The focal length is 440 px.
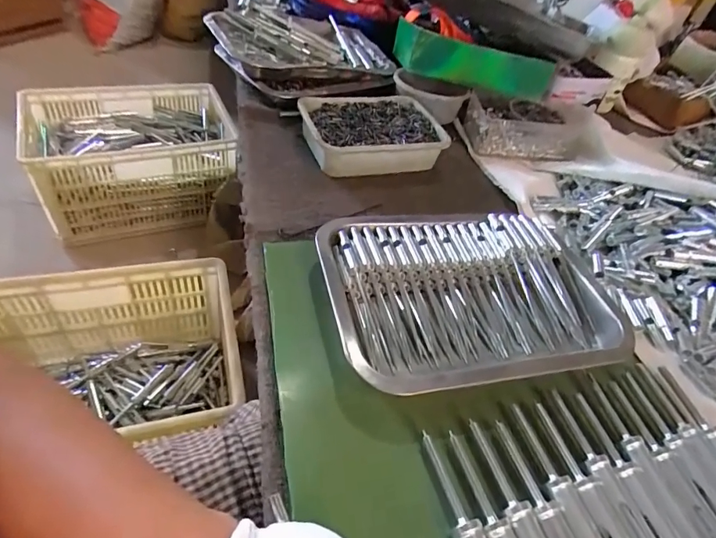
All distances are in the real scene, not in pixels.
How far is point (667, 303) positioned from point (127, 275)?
783mm

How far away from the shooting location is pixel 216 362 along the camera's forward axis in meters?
0.88

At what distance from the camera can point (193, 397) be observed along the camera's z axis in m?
0.84

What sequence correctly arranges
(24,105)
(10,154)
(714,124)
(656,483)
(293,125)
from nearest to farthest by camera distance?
(656,483), (293,125), (714,124), (24,105), (10,154)

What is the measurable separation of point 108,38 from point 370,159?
5.821 feet

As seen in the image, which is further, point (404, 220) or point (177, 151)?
point (177, 151)

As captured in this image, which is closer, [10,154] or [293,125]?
[293,125]

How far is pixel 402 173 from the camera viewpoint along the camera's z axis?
55.6 centimetres

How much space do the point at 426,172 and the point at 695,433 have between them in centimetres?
38.3

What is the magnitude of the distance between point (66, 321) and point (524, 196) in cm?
79.8

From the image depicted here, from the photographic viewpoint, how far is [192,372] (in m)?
0.87

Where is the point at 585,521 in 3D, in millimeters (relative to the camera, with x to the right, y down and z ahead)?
(148, 165, 285)

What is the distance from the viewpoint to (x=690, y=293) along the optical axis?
1.446 feet

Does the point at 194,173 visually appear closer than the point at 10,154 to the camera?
Yes

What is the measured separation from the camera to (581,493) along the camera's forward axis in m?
0.29

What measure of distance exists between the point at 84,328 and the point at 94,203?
1.143 ft

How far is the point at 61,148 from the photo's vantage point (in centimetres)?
105.5

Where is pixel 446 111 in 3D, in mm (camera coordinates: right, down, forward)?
(133, -237, 657)

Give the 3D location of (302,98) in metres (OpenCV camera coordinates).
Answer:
(-0.073, -0.222, 0.571)

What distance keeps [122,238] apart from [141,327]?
36.2 cm

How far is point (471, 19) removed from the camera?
2.384 ft

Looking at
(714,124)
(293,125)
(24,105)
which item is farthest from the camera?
(24,105)

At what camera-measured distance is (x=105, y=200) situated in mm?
1029
